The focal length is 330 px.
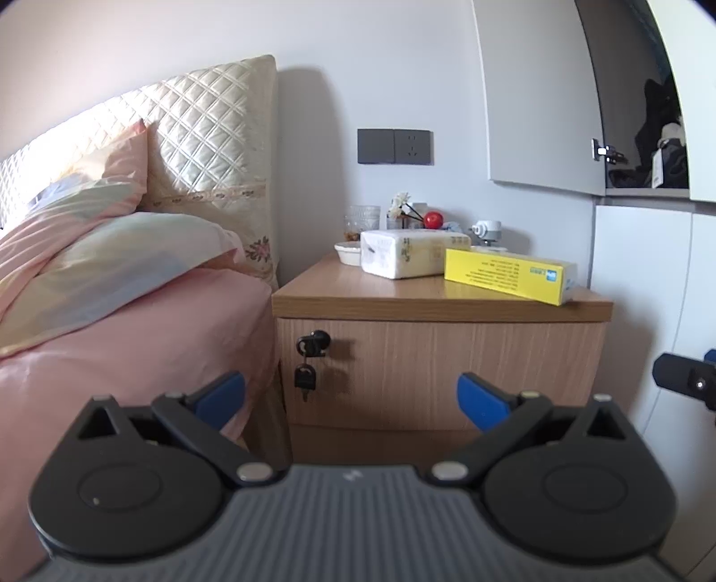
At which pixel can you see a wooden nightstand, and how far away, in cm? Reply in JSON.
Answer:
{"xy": [439, 305], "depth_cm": 33.5}

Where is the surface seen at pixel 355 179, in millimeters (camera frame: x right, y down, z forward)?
(1, -279, 751)

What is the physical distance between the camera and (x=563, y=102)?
0.626 meters

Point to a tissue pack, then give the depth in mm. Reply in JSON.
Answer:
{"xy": [407, 258], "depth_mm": 416}

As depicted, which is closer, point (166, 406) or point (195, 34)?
point (166, 406)

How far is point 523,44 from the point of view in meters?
0.593

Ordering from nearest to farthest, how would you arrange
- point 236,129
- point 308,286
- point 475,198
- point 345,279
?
point 308,286 → point 345,279 → point 236,129 → point 475,198

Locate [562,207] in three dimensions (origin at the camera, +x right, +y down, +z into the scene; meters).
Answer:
(0.547, -0.238, 0.728)

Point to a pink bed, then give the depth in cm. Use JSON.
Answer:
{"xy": [112, 323], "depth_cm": 29.4}

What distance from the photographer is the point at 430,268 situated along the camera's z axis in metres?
0.438

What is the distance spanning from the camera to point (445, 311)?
33.6 centimetres

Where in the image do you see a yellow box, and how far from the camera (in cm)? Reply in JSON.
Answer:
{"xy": [506, 276], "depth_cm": 34.8}

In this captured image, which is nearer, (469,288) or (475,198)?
(469,288)

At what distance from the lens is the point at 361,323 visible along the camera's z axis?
0.354 m

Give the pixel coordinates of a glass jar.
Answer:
[360,222]

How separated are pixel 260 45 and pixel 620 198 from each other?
1023mm

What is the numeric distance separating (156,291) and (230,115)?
1.423 feet

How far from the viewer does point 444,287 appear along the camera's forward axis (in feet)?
1.255

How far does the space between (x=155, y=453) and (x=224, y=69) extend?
2.676 feet

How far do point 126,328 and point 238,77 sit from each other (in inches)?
23.75

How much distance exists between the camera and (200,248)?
0.455 m

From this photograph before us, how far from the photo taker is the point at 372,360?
36.4 centimetres
